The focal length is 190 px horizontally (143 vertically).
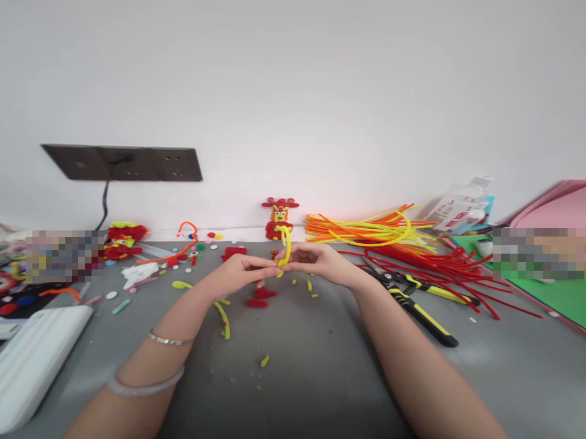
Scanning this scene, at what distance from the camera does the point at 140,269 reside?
0.318m

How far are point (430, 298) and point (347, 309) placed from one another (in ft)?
0.514

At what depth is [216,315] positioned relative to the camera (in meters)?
0.284

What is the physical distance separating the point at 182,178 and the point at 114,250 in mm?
242

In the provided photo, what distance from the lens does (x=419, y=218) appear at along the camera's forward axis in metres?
0.576

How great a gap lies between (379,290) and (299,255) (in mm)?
131

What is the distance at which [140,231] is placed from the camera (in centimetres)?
40.6

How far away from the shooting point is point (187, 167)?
13.70 inches

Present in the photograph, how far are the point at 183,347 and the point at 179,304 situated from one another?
0.205 ft

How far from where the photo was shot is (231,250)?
0.392 m

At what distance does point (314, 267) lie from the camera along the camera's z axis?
28.8cm

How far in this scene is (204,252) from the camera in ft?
1.315

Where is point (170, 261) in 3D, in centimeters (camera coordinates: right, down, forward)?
(-25.1, 11.5, 36.1)

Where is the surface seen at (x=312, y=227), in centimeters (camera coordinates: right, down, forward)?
(4.7, 2.8, 49.2)

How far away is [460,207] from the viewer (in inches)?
18.61

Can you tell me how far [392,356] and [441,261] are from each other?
0.305 m

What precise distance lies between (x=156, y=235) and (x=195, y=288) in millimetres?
318

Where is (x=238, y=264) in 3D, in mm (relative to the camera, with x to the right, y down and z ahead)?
(-82, 90, 275)
